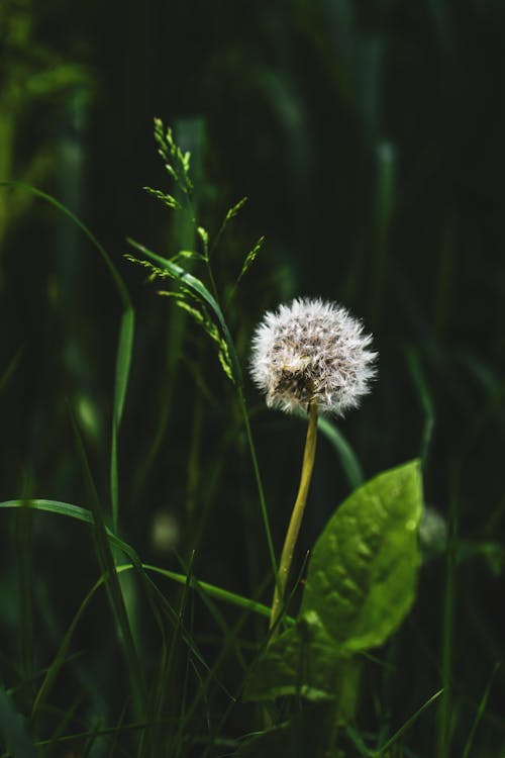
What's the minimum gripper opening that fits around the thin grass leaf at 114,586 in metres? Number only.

0.005

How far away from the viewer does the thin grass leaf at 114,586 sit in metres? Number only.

0.397

